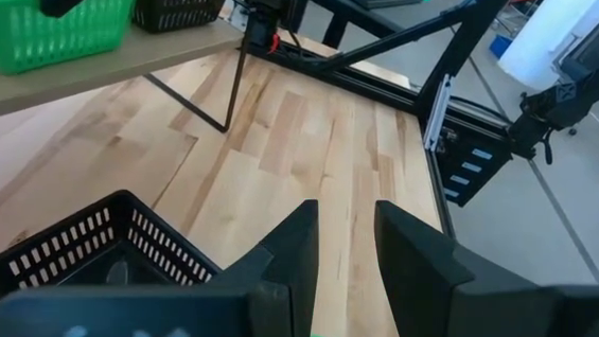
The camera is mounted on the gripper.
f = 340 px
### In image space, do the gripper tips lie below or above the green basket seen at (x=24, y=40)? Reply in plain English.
The gripper tips appear below the green basket seen at (x=24, y=40) in the photo.

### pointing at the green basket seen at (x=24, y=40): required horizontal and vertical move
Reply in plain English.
That's 20.2 cm to the left and 5.0 cm up.

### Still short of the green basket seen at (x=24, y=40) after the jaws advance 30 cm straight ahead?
no

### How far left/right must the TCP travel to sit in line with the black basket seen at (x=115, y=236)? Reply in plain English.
Estimate: 19.7 cm to the left.

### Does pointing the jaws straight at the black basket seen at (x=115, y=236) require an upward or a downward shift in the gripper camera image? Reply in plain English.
Camera frame says down.

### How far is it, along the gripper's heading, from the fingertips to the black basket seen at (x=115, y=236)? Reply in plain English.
About 17.4 cm, forward only.

